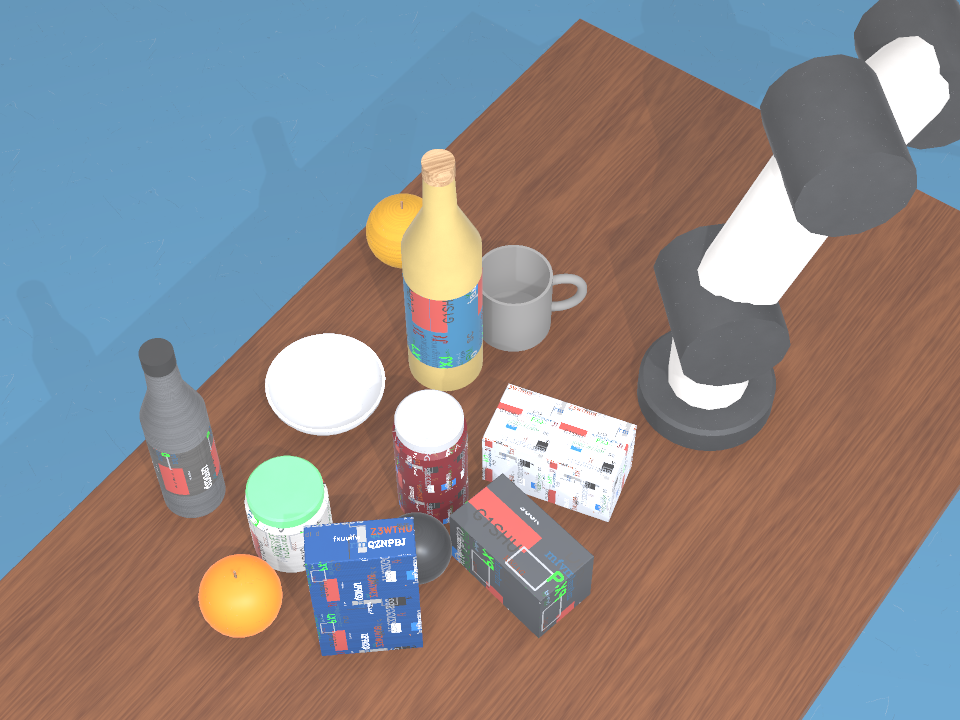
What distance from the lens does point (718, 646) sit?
153.2 centimetres

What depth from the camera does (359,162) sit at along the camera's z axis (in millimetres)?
2864

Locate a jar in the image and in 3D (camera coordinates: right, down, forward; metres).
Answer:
(431, 454), at (-0.043, 0.085, 1.504)

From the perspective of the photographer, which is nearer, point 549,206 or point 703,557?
point 703,557

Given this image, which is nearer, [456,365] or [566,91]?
[456,365]

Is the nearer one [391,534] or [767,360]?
[391,534]

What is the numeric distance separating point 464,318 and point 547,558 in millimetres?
253

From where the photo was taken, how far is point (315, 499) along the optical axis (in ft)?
4.962

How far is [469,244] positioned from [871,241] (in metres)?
0.506

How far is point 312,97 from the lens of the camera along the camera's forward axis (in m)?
2.954

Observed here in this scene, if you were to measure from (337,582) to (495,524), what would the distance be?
0.175 metres

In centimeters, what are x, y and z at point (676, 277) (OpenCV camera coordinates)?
(18.2, -7.6, 155.2)

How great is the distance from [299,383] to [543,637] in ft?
1.213

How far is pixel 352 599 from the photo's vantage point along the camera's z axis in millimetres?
1444

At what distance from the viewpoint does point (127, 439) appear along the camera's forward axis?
2.539 m

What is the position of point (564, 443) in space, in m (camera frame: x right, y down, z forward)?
(0.079, 0.078, 1.572)

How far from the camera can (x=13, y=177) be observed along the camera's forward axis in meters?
2.849

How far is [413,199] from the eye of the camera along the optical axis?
1755 millimetres
